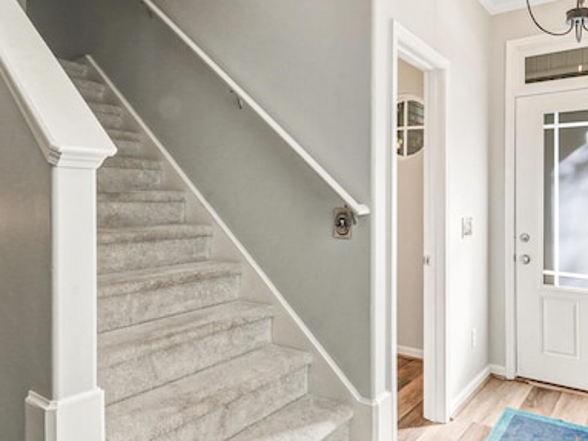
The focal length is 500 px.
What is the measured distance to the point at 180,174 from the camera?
2984 millimetres

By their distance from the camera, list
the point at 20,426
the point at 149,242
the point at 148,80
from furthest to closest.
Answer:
1. the point at 148,80
2. the point at 149,242
3. the point at 20,426

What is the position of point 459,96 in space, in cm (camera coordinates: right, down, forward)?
(105, -79, 307)

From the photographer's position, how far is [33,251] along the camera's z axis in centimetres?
149

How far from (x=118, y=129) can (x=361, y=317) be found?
2047 mm

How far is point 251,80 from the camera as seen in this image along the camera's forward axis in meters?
2.58

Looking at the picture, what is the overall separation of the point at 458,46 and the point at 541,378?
233 centimetres

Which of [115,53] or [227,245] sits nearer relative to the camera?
[227,245]

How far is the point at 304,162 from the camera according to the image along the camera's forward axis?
238 cm

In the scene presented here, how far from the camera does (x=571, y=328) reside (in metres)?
3.28

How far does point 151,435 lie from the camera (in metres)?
1.74

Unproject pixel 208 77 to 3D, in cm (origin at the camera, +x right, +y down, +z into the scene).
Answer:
(-48, -80, 282)

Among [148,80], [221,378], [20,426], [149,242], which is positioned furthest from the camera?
[148,80]

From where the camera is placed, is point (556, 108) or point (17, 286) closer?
point (17, 286)

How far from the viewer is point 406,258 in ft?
13.5

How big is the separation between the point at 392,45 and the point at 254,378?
160 centimetres

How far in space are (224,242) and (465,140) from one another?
5.49 feet

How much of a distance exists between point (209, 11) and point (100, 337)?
5.91 feet

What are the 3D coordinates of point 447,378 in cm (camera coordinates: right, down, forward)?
(91, 93, 292)

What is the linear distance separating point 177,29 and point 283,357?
1848mm

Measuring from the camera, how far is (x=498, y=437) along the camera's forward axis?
2.71 metres

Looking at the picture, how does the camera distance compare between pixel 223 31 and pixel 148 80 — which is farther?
pixel 148 80

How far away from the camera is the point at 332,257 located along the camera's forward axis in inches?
91.5
